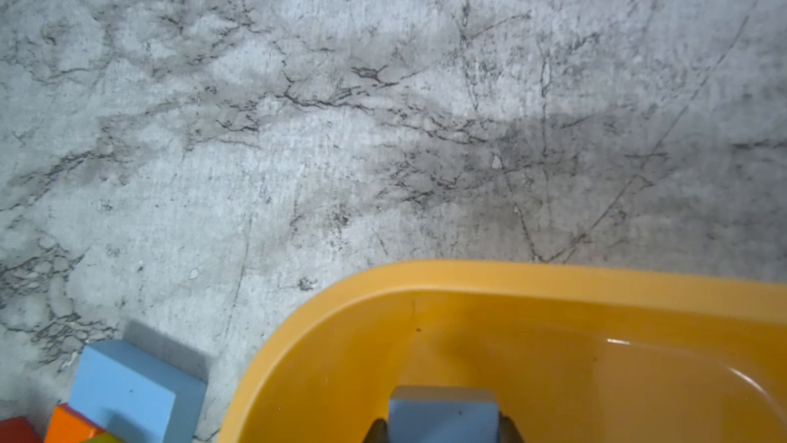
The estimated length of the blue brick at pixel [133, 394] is 64 mm.
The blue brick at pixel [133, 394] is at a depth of 150 mm.
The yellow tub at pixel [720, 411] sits 102 mm from the camera.
